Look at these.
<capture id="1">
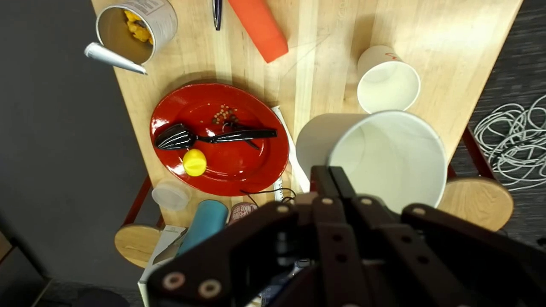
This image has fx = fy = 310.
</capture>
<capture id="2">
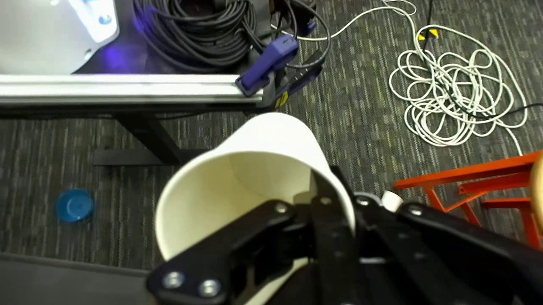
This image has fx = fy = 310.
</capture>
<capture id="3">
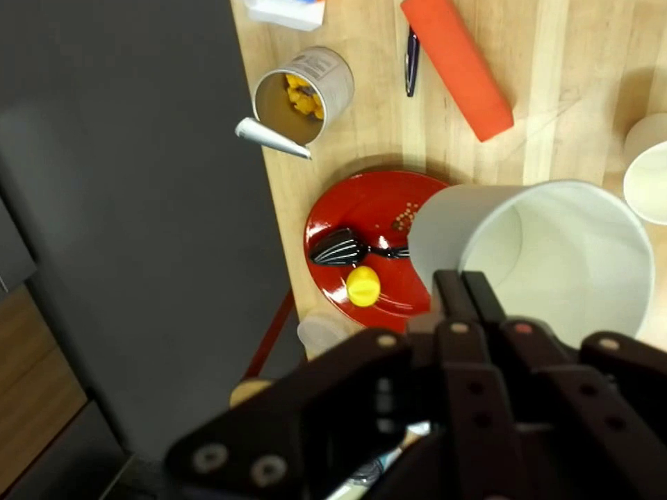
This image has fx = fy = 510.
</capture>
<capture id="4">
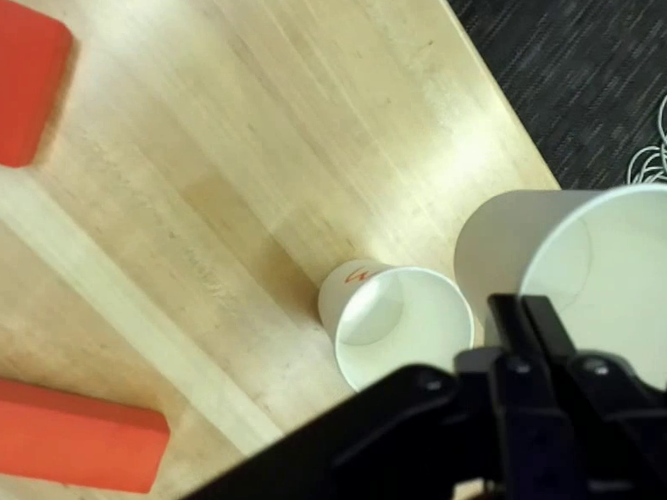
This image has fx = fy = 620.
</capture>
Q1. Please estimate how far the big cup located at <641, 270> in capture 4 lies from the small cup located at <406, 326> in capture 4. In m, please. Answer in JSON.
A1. {"answer_m": 0.194}

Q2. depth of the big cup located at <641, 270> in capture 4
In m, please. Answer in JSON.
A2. {"answer_m": 0.216}

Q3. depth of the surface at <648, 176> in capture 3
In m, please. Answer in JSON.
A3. {"answer_m": 0.460}

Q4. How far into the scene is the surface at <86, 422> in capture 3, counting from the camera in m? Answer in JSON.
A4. {"answer_m": 3.612}

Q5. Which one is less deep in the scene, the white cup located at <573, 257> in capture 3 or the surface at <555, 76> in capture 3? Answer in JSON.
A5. {"answer": "white cup located at <573, 257> in capture 3"}

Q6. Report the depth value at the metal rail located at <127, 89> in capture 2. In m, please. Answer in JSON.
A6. {"answer_m": 0.360}

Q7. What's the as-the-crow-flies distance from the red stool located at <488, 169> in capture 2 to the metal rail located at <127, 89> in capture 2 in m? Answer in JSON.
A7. {"answer_m": 0.907}

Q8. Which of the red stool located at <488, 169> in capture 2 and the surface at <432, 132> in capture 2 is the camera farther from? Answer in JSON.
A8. {"answer": "surface at <432, 132> in capture 2"}

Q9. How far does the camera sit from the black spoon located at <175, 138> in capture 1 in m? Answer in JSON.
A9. {"answer_m": 0.564}

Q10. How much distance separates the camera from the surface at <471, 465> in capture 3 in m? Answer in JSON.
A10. {"answer_m": 0.073}

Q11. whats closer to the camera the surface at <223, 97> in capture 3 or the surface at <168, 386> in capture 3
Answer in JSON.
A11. {"answer": "surface at <223, 97> in capture 3"}

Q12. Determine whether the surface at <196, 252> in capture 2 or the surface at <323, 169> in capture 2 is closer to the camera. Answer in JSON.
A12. {"answer": "surface at <196, 252> in capture 2"}

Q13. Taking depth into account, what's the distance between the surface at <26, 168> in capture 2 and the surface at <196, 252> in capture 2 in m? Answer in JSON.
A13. {"answer_m": 1.435}

